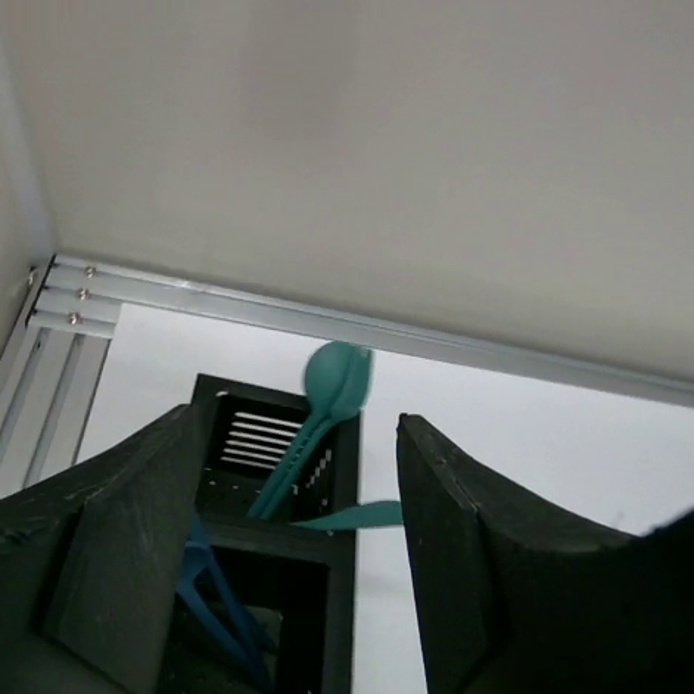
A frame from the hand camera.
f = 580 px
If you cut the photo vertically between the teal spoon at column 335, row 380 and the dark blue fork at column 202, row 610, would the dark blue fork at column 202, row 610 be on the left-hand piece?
Yes.
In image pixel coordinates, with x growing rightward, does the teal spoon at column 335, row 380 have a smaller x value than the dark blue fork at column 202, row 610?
No.
